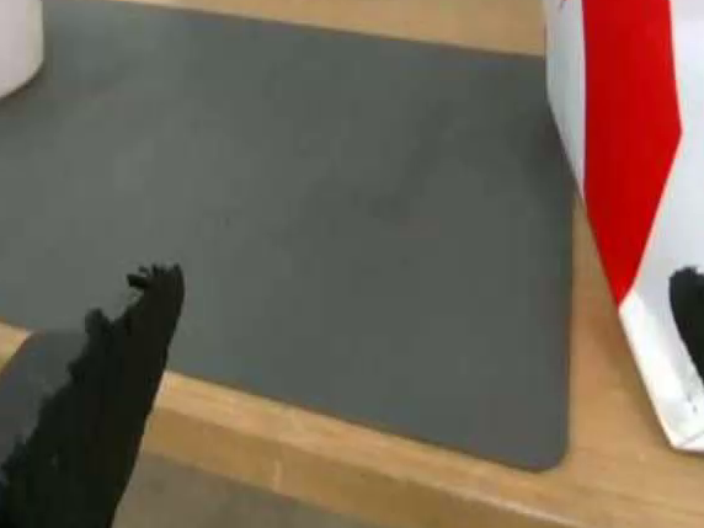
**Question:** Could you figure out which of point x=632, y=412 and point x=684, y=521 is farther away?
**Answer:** point x=632, y=412

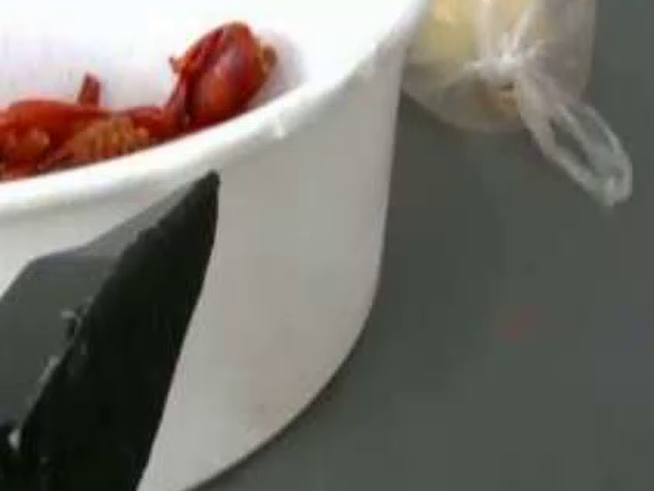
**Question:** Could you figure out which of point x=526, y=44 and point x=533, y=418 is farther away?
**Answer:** point x=526, y=44

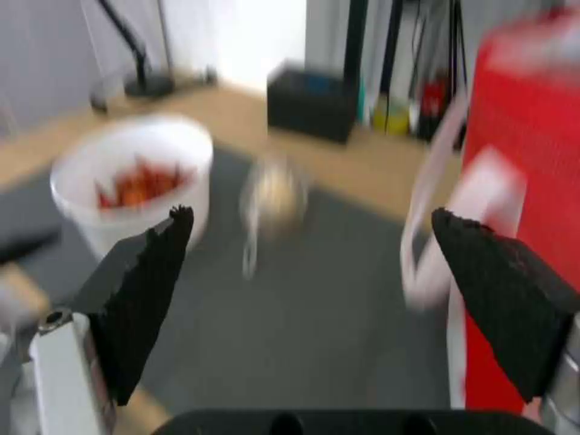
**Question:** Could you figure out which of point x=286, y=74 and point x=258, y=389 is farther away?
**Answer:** point x=286, y=74

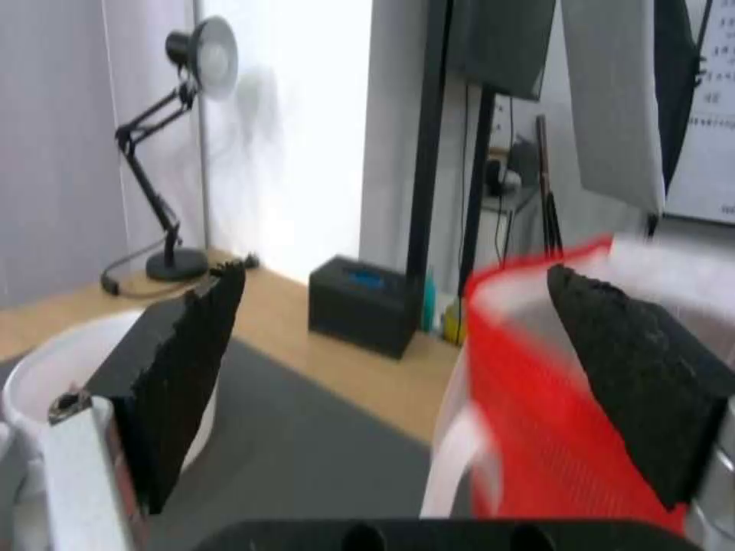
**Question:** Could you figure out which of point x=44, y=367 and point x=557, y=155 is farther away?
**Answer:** point x=557, y=155

